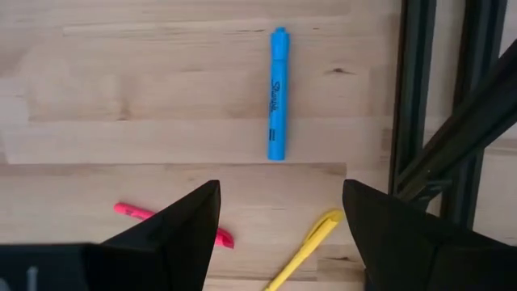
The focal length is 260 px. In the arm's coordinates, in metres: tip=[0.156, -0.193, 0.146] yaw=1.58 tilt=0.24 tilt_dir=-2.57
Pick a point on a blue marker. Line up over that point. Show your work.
Blue marker: pixel (277, 134)
Going straight down, the gripper lands at: (292, 143)
Offset right in the image ≈ -0.014 m
Offset up in the image ≈ 0.011 m
Image right, in the arm's axes = (cos(yaw), sin(yaw)) = (cos(1.58), sin(1.58)) = (-0.009, 1.000)
Image up, in the arm's axes = (-sin(yaw), cos(yaw)) = (-1.000, -0.009)
Move = offset right × image right + offset up × image up = -0.014 × (-0.009, 1.000) + 0.011 × (-1.000, -0.009) = (-0.011, -0.014) m
Goal = tip + move = (0.156, -0.193) + (-0.011, -0.014) = (0.145, -0.207) m
Length of the move = √((-0.011)² + (-0.014)²) = 0.018 m
Lined up already (within 0.02 m)? 0.018 < 0.02, so yes
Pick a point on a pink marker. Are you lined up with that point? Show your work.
Pink marker: pixel (123, 208)
Going straight down, the gripper lands at: (292, 143)
Offset right in the image ≈ -0.189 m
Offset up in the image ≈ -0.075 m
Image right, in the arm's axes = (cos(yaw), sin(yaw)) = (cos(1.58), sin(1.58)) = (-0.009, 1.000)
Image up, in the arm's axes = (-sin(yaw), cos(yaw)) = (-1.000, -0.009)
Move = offset right × image right + offset up × image up = -0.189 × (-0.009, 1.000) + (-0.075) × (-1.000, -0.009) = (0.077, -0.188) m
Goal = tip + move = (0.156, -0.193) + (0.077, -0.188) = (0.233, -0.381) m
Length of the move = √(0.077² + (-0.188)²) = 0.203 m
Lined up (within 0.02 m)? 0.203 ≥ 0.02, so no
